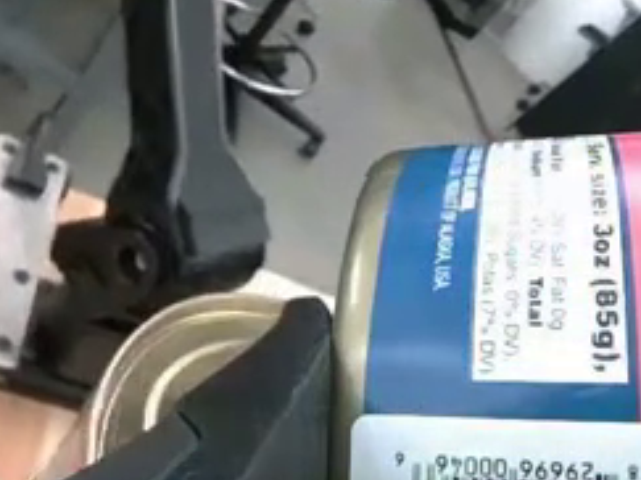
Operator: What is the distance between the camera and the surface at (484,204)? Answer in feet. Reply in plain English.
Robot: Somewhere near 0.3 ft.
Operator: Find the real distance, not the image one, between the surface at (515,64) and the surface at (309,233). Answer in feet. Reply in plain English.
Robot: Around 7.9 ft.
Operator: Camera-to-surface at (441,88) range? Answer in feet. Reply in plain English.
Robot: 12.6 ft.
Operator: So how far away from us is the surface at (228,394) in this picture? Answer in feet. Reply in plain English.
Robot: Looks like 0.3 ft.
